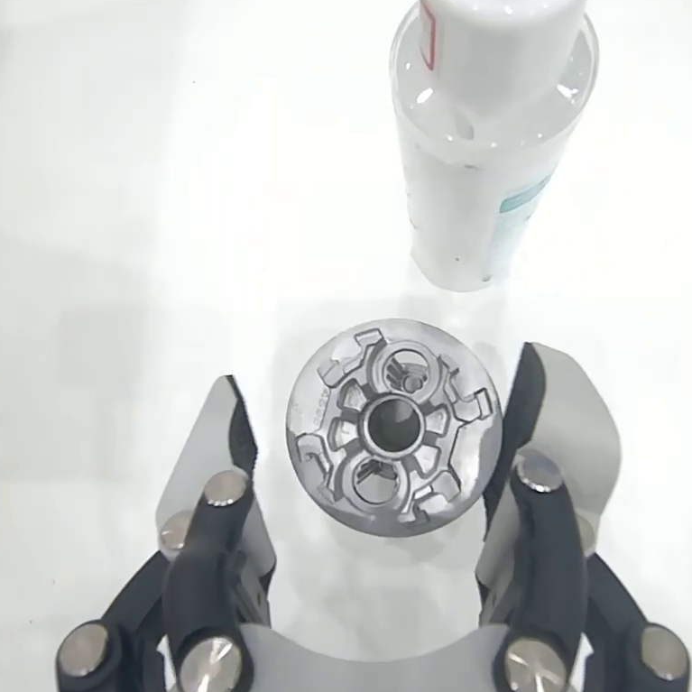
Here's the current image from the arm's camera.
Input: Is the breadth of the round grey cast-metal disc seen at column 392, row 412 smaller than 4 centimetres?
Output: No.
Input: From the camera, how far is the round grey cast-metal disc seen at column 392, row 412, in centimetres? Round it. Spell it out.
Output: Eleven centimetres.
